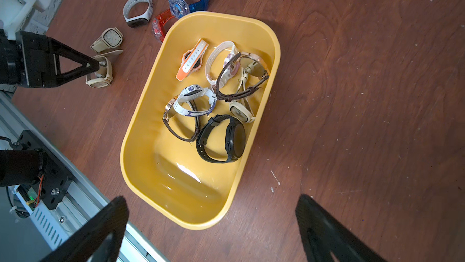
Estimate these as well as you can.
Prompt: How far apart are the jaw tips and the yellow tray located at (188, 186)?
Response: about 17.9 cm

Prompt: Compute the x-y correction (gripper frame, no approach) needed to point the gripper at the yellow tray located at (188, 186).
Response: left 4.1 cm; down 12.6 cm

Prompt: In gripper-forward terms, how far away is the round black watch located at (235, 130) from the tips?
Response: about 12.5 cm

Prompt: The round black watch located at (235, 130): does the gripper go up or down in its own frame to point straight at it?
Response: down

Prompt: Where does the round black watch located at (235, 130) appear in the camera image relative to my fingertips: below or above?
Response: above

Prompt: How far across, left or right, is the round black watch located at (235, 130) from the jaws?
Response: right 2.6 cm

